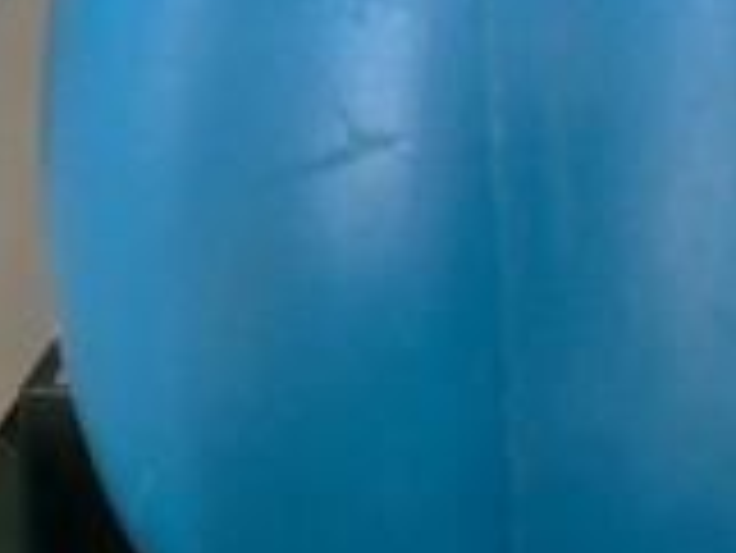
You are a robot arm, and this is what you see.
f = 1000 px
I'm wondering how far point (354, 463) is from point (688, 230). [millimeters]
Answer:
24 mm
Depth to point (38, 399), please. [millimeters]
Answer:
83 mm
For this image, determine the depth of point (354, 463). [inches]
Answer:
2.4 in
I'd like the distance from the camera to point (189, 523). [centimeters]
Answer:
6.3 cm
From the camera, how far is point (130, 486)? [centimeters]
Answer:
6.5 cm
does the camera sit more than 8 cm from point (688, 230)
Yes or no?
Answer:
no
